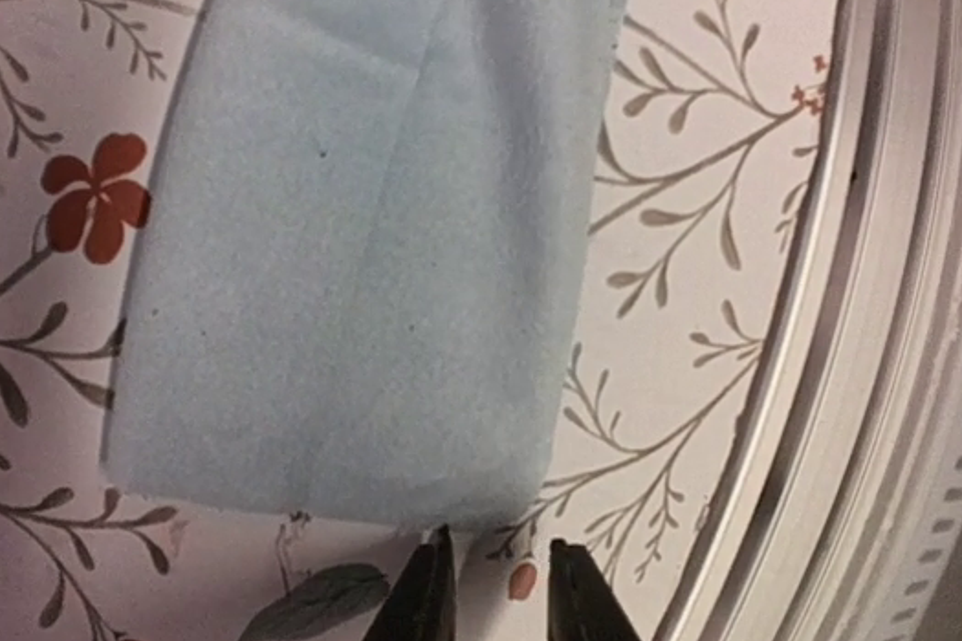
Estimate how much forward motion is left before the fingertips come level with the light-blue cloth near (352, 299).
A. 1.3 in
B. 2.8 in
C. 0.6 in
C
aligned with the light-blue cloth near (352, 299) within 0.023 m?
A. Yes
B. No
B
